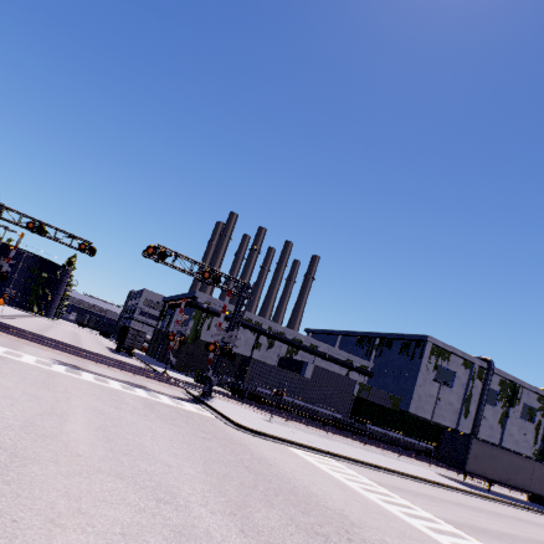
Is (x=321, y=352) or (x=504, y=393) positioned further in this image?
(x=504, y=393)

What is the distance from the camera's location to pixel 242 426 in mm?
18921

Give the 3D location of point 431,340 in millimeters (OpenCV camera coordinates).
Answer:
(21757, 10021, 55492)

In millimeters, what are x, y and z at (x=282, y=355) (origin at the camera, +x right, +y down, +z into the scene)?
(1413, 12581, 56547)

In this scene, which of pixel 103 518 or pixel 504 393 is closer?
pixel 103 518

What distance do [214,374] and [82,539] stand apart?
23.7 m

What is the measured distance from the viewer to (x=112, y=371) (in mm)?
24833

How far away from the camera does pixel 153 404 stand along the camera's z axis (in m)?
17.5

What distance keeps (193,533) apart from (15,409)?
20.0 ft

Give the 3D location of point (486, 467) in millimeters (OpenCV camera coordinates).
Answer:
(16756, 15625, 30878)

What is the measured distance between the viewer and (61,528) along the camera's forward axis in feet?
15.2

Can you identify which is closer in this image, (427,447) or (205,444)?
(205,444)

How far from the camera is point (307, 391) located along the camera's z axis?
125 ft

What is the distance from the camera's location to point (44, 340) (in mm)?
26260

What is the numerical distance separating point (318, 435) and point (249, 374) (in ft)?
27.9

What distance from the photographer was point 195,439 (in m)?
13.1

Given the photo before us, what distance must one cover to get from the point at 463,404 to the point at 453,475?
21.8 meters

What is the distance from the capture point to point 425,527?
12.1 m

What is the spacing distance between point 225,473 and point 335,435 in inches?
1031

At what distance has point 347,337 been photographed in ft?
236

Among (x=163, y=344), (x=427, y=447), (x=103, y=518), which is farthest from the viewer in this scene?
(x=163, y=344)

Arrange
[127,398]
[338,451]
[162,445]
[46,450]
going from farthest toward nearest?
[338,451], [127,398], [162,445], [46,450]

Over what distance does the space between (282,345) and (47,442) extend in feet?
164
